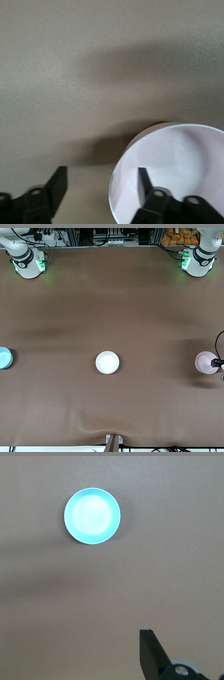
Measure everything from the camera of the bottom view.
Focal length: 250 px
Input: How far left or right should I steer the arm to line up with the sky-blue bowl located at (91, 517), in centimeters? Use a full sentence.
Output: Taken left-right from the claw, the sky-blue bowl located at (91, 517) is located 3.7 centimeters right.
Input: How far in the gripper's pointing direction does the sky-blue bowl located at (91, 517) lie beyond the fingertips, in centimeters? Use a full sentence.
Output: Looking down the gripper's axis, the fingertips are behind the sky-blue bowl located at (91, 517) by 42.0 centimeters.
